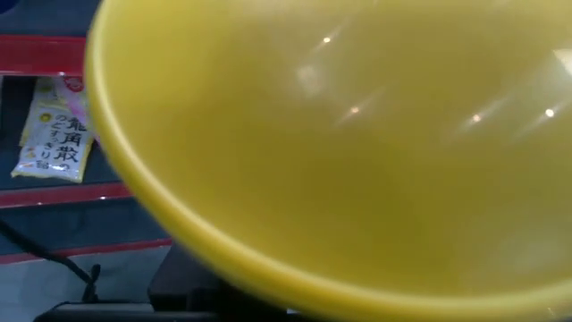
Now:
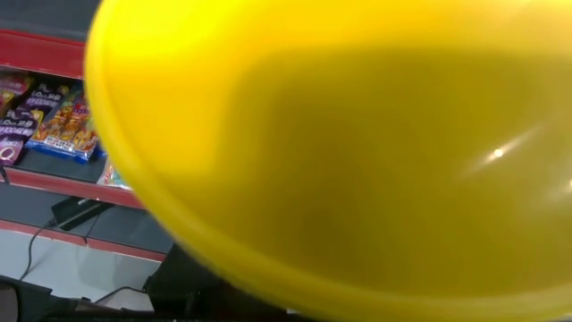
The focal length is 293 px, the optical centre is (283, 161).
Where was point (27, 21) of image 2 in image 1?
out of view
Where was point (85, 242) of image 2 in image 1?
out of view
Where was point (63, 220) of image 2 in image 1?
out of view
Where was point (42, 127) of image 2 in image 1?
out of view
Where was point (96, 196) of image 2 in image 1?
out of view
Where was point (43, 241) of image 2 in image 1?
out of view
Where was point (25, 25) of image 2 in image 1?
out of view
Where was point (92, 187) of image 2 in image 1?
out of view
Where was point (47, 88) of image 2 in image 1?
out of view
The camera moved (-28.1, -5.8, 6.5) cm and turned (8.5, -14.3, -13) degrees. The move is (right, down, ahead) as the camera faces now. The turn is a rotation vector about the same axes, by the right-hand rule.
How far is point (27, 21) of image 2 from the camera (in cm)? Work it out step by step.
In image 1: out of view, so can't triangulate
Depth ≈ 31.6 cm
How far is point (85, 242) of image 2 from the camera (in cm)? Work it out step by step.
In image 1: out of view, so can't triangulate
Depth ≈ 105.4 cm
